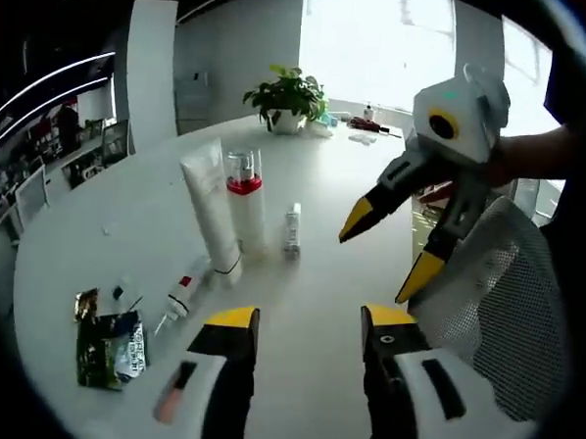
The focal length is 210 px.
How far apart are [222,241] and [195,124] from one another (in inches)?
140.33

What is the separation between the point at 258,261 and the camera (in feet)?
1.010

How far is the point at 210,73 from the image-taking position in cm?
239.2

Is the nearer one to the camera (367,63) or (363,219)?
(363,219)

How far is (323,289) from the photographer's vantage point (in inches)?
10.63

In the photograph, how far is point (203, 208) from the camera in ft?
0.606

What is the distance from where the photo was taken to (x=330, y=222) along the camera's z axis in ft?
1.282

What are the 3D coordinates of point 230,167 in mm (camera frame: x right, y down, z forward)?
(-72, -60, 225)

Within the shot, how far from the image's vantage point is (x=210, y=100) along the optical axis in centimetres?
266.8

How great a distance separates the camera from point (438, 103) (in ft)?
0.340

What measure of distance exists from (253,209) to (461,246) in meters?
0.287

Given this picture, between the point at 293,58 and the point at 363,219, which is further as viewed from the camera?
the point at 293,58

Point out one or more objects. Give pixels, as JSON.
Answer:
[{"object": "dark sachet", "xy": [109, 348]}]

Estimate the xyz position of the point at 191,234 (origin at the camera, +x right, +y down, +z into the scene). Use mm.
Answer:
(-186, 29, 347)

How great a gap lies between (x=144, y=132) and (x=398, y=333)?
3023mm

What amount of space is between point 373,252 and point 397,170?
7.56 inches

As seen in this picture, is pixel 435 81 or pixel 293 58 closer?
pixel 435 81

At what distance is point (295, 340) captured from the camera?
0.210m
